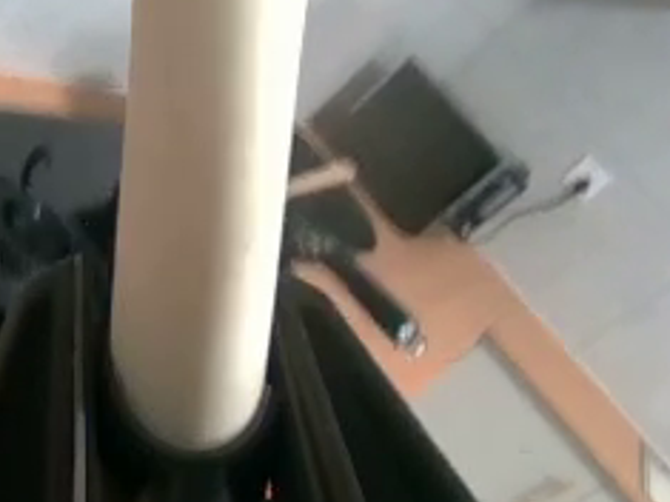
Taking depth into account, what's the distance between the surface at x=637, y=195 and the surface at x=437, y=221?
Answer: Around 39.7 centimeters.
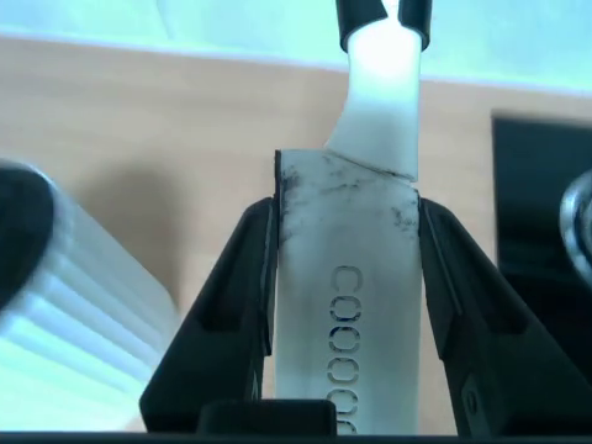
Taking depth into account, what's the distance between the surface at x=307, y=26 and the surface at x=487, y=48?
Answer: Around 26.2 centimeters.
